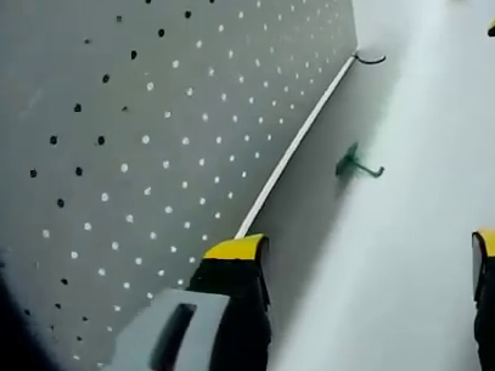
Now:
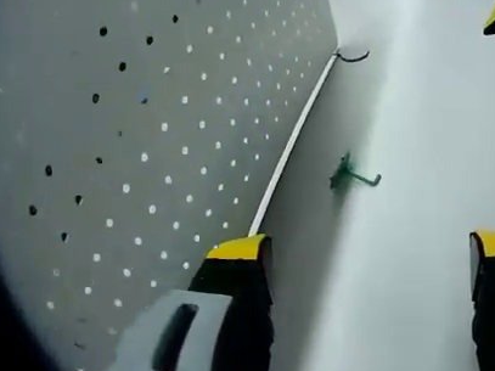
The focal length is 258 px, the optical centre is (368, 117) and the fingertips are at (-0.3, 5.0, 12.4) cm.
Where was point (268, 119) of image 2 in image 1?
[272, 120]
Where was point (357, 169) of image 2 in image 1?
[362, 160]
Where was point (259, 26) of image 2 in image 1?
[285, 19]
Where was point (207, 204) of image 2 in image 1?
[202, 193]
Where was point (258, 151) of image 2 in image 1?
[258, 150]
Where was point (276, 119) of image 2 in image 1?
[281, 121]
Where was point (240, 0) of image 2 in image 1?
out of view
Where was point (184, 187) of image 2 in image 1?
[181, 174]
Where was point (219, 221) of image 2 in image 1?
[212, 211]
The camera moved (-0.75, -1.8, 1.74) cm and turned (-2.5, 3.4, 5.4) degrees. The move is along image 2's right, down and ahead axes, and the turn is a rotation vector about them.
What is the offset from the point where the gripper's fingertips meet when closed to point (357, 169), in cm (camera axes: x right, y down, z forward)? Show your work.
Match in image 1: (362, 160)
Lens distortion: small
With the camera's turn undone = (362, 160) rotated by (2.5, -3.4, -5.4) degrees = (350, 150)
Disparity in y = 150 - 169 = -19 px
Pixels from centre = 150 - 117 = 33 px
Depth = (focal length · move down - pixels from centre · move ahead) / disparity = (258 · (-1.8) - 33 · 1.74) / (-19) = (-464.4 - 57.42) / (-19) = -521.82 / (-19) = 27.5 cm
Right of the camera = (x - centre x) · depth / focal length = (357 - 368) · 27.5 / 258 = -1.2 cm
Down from the camera = (y - centre y) · depth / focal length = (169 - 117) · 27.5 / 258 = 5.5 cm
From the fingertips = (right, down, depth) - fingertips = (-1.2, 5.5, 27.5) - (-0.3, 5.0, 12.4) = (-0.9, 0.5, 15.1) cm
Would the fingertips close on that exact spot? no
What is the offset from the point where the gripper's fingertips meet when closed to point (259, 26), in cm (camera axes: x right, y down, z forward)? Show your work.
Match in image 1: (285, 19)
Lens distortion: too large to triangulate
Estimated depth ≈ 22.4 cm
Right of the camera ≈ -10.6 cm
Down from the camera ≈ -8.9 cm
From the fingertips = (right, down, depth) - fingertips = (-10.6, -8.9, 22.4) - (-0.3, 5.0, 12.4) = (-10.3, -13.9, 10.0) cm
Would the fingertips close on that exact spot? no
